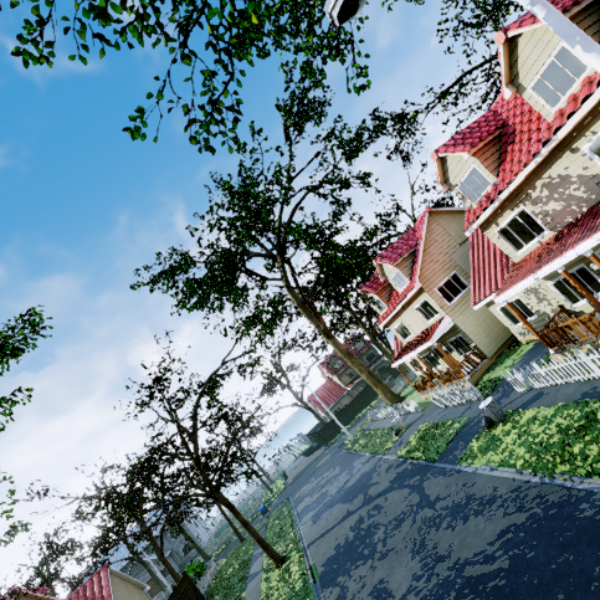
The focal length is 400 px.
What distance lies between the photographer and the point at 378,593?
446 inches

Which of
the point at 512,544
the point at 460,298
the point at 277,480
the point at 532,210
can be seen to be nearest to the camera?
the point at 512,544

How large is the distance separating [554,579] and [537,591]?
0.41 meters

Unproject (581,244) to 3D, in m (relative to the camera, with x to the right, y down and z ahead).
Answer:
(8.23, -1.61, 10.93)

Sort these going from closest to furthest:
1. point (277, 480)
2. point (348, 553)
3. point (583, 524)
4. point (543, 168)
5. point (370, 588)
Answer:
1. point (583, 524)
2. point (370, 588)
3. point (543, 168)
4. point (348, 553)
5. point (277, 480)

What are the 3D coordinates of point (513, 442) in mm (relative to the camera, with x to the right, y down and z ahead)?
(7021, 4698, 12260)

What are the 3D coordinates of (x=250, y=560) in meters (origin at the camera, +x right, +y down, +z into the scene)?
(-3.45, 18.83, 28.30)

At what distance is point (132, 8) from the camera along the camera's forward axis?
5048 mm

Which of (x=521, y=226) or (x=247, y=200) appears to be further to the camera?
(x=247, y=200)

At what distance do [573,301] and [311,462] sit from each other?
4338 centimetres

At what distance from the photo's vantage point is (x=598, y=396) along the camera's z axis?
10.8m

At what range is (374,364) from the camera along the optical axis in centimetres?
6169

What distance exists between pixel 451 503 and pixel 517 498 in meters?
3.05

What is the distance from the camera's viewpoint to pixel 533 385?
47.5ft

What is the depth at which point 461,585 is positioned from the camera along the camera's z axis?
28.6ft

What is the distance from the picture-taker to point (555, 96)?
1118 centimetres

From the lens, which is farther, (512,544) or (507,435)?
(507,435)

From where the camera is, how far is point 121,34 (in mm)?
6918

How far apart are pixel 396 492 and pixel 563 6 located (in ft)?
59.1

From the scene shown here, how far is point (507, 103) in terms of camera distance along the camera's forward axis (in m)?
15.3

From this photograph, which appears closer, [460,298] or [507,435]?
[507,435]

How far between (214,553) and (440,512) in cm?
4525

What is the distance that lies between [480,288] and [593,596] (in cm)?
1622
